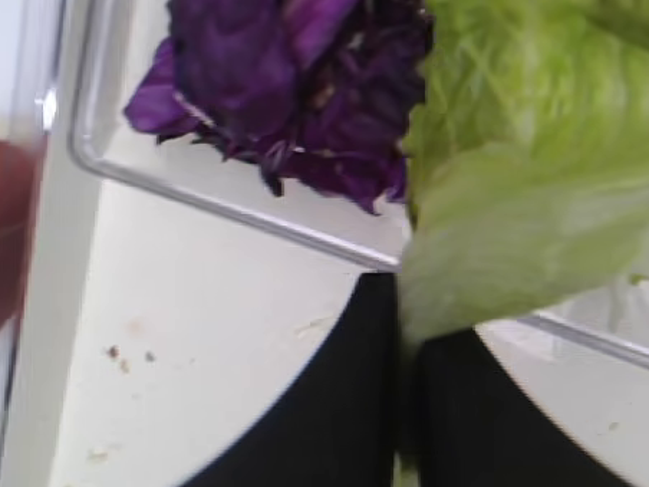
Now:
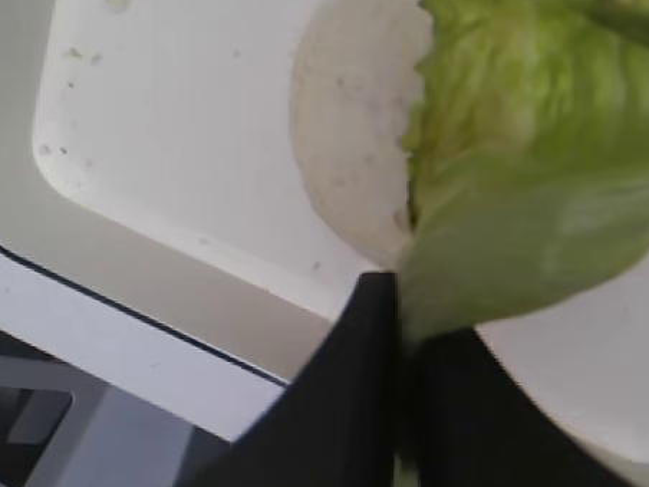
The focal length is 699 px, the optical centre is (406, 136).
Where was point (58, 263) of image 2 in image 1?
out of view
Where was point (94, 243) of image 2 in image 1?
out of view
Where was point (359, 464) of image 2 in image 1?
on the gripper
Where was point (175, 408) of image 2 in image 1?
out of view
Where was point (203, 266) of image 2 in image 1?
out of view
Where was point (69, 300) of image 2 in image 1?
out of view
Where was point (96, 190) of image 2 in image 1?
out of view
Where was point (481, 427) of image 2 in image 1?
on the gripper
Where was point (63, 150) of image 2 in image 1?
out of view
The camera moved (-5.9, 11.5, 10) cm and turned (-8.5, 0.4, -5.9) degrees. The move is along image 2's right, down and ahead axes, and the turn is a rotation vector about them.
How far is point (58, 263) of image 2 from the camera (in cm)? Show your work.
Match in image 1: out of view, so can't triangulate
Estimated depth ≈ 21.8 cm
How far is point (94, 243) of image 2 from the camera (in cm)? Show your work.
Match in image 1: out of view, so can't triangulate
Estimated depth ≈ 22.7 cm
